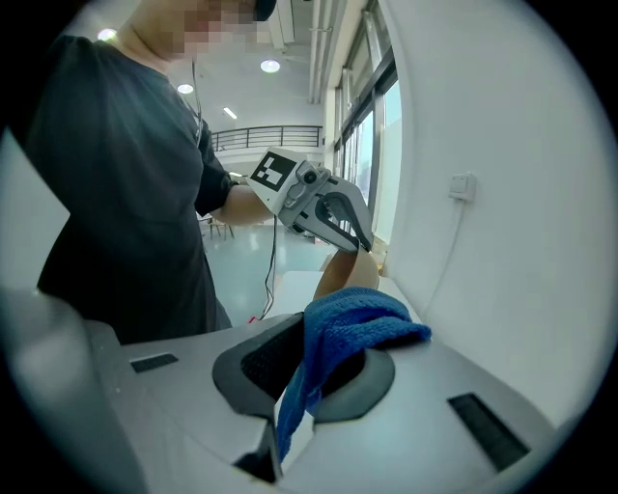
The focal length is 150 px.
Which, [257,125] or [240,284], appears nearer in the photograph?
[240,284]

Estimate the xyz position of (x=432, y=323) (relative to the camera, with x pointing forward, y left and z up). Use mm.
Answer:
(437, -497, -327)

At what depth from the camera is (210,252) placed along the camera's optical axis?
272.7 cm

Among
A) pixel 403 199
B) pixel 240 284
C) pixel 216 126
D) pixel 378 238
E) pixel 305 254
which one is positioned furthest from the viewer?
pixel 216 126

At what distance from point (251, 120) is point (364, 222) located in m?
5.568

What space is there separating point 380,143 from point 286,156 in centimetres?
178.7

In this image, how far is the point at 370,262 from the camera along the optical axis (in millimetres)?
156

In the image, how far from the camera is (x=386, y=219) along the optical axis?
1.440m

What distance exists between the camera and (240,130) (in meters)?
3.815

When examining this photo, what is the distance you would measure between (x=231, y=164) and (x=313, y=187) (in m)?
5.404

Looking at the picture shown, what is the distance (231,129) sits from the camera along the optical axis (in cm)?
384.5

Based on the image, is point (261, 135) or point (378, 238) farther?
point (261, 135)

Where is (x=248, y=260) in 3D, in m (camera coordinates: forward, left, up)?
(2.519, 1.093, -0.331)

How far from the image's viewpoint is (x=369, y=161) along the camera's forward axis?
5.748 feet

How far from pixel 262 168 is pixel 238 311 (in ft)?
6.006

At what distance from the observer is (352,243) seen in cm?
17.0

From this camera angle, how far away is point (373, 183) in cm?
160.9
